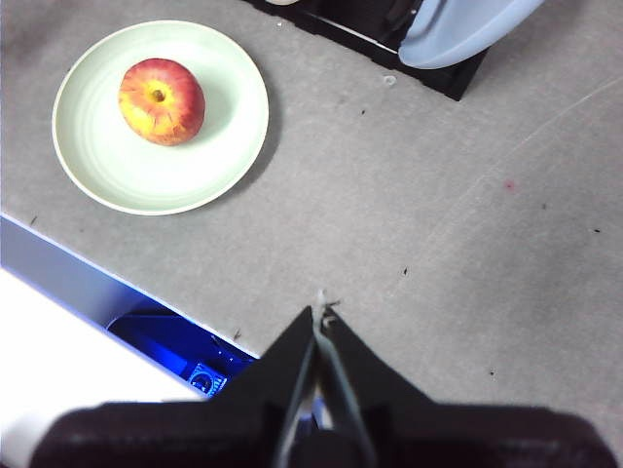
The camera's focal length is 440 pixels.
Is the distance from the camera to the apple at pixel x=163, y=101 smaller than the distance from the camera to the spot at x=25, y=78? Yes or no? Yes.
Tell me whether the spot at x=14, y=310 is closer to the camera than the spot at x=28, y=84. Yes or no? Yes.
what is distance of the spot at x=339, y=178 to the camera 42.5 centimeters.
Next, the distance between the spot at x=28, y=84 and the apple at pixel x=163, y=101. 17.8 centimeters.
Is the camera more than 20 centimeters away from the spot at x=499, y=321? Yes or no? Yes.
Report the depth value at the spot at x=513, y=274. 40.6 centimeters.
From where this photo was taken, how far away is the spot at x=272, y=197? 41.9 centimeters.
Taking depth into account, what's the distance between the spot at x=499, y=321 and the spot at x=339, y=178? 19.7 centimeters.
